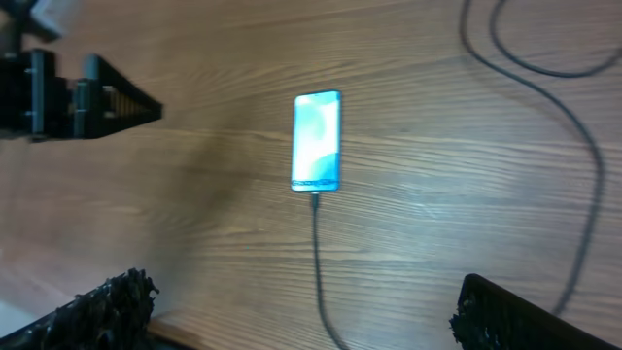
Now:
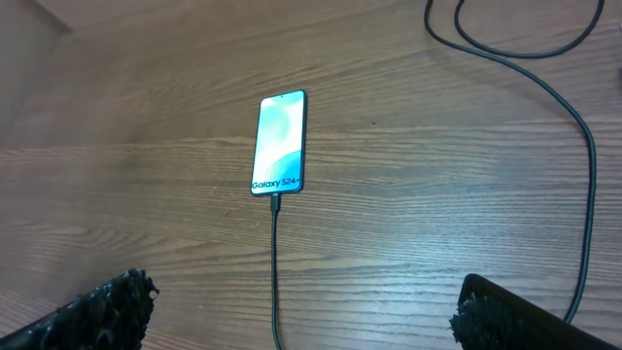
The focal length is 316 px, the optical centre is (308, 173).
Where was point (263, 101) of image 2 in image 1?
[298, 98]
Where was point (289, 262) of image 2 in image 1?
[329, 253]
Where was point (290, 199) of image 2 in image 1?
[327, 197]
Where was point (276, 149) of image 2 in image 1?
[313, 149]
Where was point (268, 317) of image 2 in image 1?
[312, 295]
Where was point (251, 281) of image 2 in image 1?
[296, 266]
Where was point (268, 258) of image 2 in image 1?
[310, 248]
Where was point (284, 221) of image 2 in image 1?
[323, 216]
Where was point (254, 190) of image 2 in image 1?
[294, 186]
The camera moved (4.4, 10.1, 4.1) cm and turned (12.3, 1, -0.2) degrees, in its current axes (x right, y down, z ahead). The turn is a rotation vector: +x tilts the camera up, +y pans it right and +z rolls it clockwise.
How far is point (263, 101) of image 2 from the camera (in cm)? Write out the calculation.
In image 1: (298, 98)
Lens distortion: small
Corrected for the turn = (298, 98) rotated by (-12.3, -1, 0.2) degrees = (293, 167)
Disparity in y = 167 - 101 = 66 px
Pixels from centre = 167 - 173 = -6 px
Depth = (focal length * move down - pixels from centre * move ahead) / disparity = (316 * 10.1 - (-6) * 4.1) / 66 = (3191.6 - (-24.6)) / 66 = 3216.2 / 66 = 48.7 cm
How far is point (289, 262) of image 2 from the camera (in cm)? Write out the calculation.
In image 1: (329, 253)
Lens distortion: small
Corrected for the turn = (329, 253) rotated by (-12.3, -1, 0.2) degrees = (325, 331)
Disparity in y = 331 - 262 = 69 px
Pixels from centre = 331 - 173 = 158 px
Depth = (focal length * move down - pixels from centre * move ahead) / disparity = (316 * 10.1 - 158 * 4.1) / 69 = (3191.6 - 647.8) / 69 = 2543.8 / 69 = 36.9 cm
